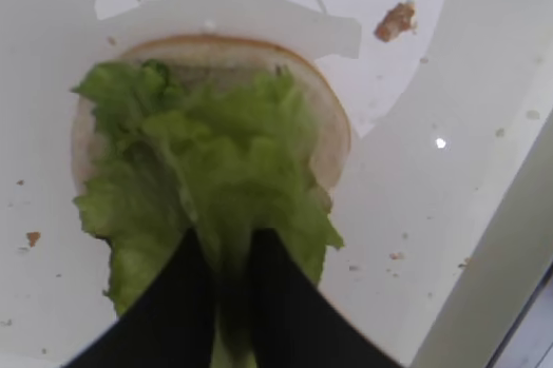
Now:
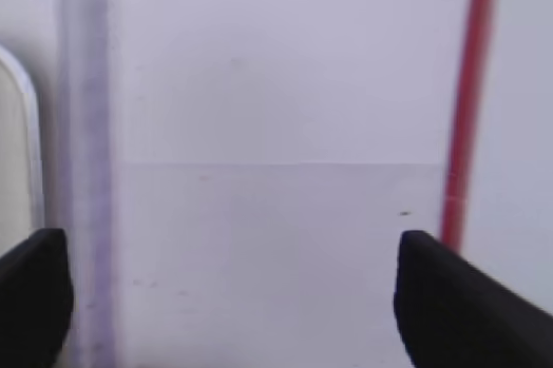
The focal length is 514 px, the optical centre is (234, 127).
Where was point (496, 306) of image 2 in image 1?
on the gripper
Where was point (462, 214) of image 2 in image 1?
out of view
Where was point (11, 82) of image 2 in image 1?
out of view
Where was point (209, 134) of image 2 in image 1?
out of view
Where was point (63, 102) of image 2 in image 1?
out of view
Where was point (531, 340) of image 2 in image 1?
on the gripper
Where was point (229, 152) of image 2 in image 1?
out of view
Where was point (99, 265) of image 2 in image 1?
out of view
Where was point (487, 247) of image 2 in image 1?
out of view
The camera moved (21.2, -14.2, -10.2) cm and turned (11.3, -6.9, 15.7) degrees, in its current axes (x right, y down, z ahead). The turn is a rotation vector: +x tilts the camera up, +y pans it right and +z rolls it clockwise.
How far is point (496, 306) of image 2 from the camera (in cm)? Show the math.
Same point in image 1: it moves with the camera, so can't triangulate
Estimated depth ≈ 8.4 cm
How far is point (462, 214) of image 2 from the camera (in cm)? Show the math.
Same point in image 1: out of view, so can't triangulate
Estimated depth ≈ 24.4 cm
